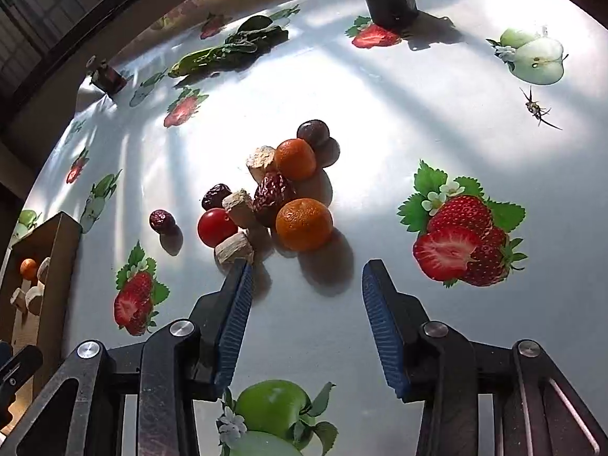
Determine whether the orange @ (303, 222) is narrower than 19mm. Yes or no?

no

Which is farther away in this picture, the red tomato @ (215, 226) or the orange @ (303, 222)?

the red tomato

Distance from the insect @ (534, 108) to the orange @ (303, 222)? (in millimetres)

194mm

